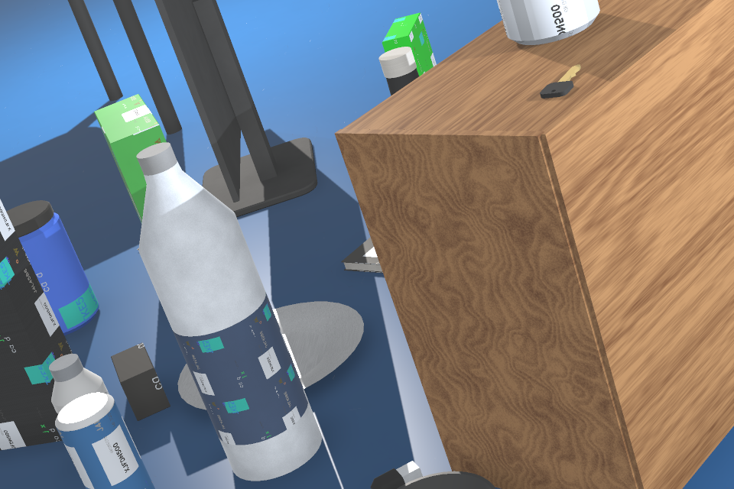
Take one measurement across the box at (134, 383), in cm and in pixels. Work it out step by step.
True span ≈ 3.6 cm
Opposite edges: (123, 389), (156, 374)
Apparent span = √((156 − 123)² + (389 − 374)²) = 36 px
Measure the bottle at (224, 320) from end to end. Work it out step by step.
True span ≈ 31.7 cm
Opposite edges: (150, 146), (289, 472)
Apparent span = √((289 − 150)² + (472 − 146)²) = 354 px
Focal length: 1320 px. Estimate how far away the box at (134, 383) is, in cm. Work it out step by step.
Distance from the camera = focal length × true span / apparent span = 1320 × 3.6 / 36 = 132.0 cm
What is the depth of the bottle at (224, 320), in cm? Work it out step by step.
Distance from the camera = focal length × true span / apparent span = 1320 × 31.7 / 354 = 118.2 cm
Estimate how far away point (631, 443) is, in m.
0.936
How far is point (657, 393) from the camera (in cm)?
95.6
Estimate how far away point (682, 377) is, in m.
0.978
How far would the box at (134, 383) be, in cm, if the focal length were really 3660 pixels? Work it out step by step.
Distance from the camera = focal length × true span / apparent span = 3660 × 3.6 / 36 = 366.0 cm
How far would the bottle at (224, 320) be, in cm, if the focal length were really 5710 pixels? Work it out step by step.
Distance from the camera = focal length × true span / apparent span = 5710 × 31.7 / 354 = 511.3 cm
